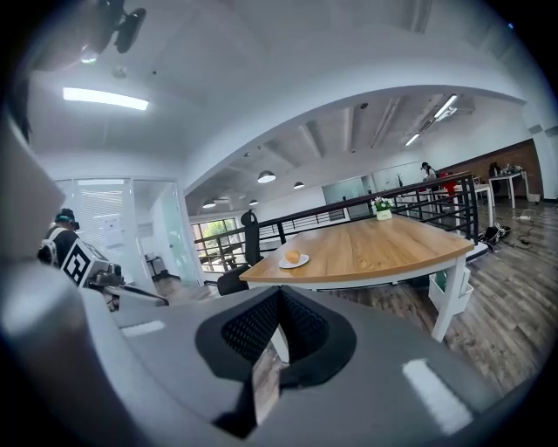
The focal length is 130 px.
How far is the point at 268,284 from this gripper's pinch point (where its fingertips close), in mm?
510

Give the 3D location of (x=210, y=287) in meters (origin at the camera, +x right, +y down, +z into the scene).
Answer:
(-1.407, 1.355, 2.276)

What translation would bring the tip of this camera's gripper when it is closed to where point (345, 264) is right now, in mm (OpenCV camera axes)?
(258, 118, 357)

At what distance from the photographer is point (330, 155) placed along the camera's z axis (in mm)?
5862

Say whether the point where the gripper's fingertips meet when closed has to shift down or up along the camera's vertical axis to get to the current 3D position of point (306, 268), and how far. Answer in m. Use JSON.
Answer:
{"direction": "down", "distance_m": 0.152}

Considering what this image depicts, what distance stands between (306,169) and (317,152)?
1175 mm

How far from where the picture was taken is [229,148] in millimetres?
1879

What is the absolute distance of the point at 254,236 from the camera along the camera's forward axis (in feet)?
4.45

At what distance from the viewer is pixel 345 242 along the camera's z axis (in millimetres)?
713

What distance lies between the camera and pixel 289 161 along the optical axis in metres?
5.82

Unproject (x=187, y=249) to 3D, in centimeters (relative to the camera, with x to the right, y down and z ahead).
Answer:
(-195.5, 61.5, 239.3)

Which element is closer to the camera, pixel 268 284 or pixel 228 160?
pixel 268 284

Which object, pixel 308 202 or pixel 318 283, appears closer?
pixel 318 283

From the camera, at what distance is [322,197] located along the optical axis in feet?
21.23

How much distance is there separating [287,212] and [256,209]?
2015 mm

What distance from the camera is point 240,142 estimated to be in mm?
1776

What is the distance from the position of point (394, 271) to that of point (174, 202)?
3.47 m

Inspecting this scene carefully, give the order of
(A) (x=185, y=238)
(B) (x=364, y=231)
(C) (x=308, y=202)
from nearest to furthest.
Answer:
(B) (x=364, y=231), (A) (x=185, y=238), (C) (x=308, y=202)

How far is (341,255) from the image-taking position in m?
0.56

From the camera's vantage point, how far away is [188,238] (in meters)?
2.42

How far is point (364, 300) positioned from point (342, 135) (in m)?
5.61

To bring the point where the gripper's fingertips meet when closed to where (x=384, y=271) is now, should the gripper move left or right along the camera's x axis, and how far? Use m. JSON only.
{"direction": "right", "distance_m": 0.342}

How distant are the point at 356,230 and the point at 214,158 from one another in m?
2.38

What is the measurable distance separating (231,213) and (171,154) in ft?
13.48

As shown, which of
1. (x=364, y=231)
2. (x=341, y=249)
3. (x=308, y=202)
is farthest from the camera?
(x=308, y=202)

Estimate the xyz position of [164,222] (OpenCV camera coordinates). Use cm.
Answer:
(-309.1, 5.7, 281.0)

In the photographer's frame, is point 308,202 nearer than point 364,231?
No
